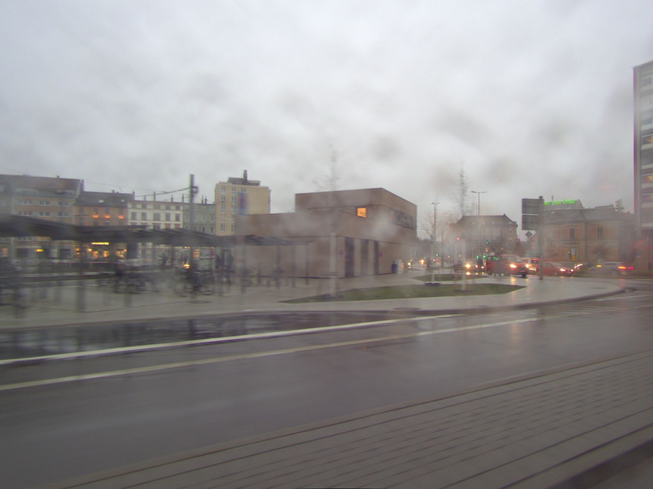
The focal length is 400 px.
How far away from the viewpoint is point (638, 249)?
64763 millimetres

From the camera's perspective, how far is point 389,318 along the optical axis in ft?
31.2

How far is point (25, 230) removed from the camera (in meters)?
12.7

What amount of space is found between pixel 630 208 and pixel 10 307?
94109mm

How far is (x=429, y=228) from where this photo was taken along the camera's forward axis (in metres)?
24.3

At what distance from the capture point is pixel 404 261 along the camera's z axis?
43430mm

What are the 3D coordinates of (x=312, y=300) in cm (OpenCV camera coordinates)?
(-46, 184, 1362)

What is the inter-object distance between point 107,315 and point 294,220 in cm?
1990

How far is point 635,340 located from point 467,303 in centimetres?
503

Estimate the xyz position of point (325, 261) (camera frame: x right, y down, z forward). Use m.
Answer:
(-0.05, 1.14, 28.11)

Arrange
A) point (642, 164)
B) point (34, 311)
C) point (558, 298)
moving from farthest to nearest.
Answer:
point (642, 164) > point (558, 298) > point (34, 311)

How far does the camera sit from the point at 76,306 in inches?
464

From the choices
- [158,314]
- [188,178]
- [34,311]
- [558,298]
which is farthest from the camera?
[188,178]

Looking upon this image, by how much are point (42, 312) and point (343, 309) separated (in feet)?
26.2

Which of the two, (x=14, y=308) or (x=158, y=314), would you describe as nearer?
(x=158, y=314)

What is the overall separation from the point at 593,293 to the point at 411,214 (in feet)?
103

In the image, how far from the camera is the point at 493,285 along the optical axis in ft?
66.2

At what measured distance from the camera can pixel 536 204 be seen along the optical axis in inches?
1204

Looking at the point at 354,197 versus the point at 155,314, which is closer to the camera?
the point at 155,314

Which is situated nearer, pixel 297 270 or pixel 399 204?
pixel 297 270

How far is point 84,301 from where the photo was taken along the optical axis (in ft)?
44.3

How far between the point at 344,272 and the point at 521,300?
59.2 ft

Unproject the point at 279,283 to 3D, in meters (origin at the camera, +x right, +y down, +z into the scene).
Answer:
(-2.54, 2.05, 21.99)
